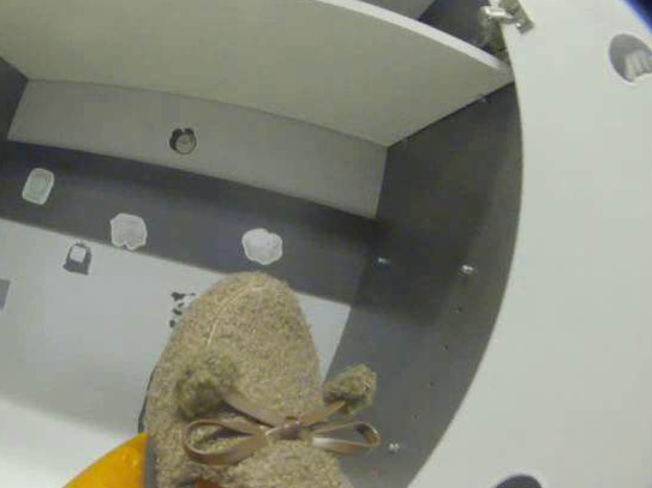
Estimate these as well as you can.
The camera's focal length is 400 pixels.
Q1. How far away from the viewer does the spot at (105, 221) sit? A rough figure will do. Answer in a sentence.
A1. Looking through the camera, the spot at (105, 221) is about 39 cm away.

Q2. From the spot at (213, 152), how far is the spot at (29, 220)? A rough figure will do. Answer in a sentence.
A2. The segment joining the spot at (213, 152) and the spot at (29, 220) has a length of 25 cm.

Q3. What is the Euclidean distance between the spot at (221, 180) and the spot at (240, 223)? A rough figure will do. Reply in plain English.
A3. Straight-line distance, the spot at (221, 180) to the spot at (240, 223): 6 cm.

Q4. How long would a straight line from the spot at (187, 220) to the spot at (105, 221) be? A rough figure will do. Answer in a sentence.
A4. Measured point to point, the spot at (187, 220) and the spot at (105, 221) are 10 cm apart.

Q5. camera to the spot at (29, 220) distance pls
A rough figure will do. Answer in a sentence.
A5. The camera is separated from the spot at (29, 220) by 36 cm.

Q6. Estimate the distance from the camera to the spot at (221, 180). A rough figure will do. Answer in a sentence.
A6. From the lens, the spot at (221, 180) is about 44 cm away.

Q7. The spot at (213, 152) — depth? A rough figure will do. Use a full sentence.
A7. The distance from the camera to the spot at (213, 152) comes out to 44 cm.

